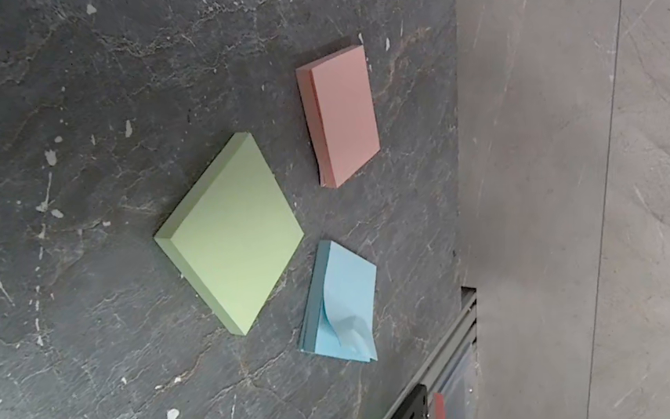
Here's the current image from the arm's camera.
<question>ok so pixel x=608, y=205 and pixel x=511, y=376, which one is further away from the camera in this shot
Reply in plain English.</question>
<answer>That's pixel x=511, y=376.</answer>
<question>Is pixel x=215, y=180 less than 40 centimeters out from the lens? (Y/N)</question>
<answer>Y.</answer>
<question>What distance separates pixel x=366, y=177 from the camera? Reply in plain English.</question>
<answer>The depth is 44.9 centimeters.</answer>
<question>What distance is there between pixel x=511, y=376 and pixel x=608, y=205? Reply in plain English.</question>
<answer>It comes to 29.1 centimeters.</answer>
